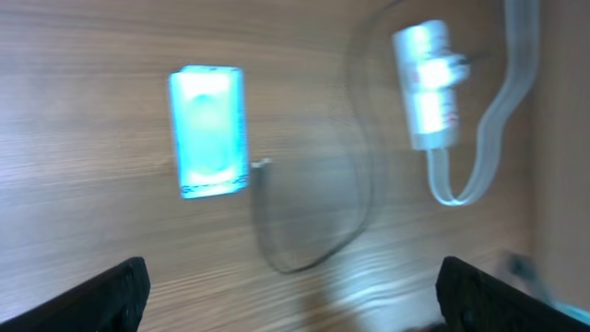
**Which side of the fingers is the phone at (207, 109) on, and how far over?
A: 10.3 centimeters right
B: 10.3 centimeters left**
B

**How far away along the pointing direction is the phone at (207, 109) from the gripper fingertips?
A: 65.8 centimeters
B: 27.4 centimeters
C: 42.4 centimeters**
B

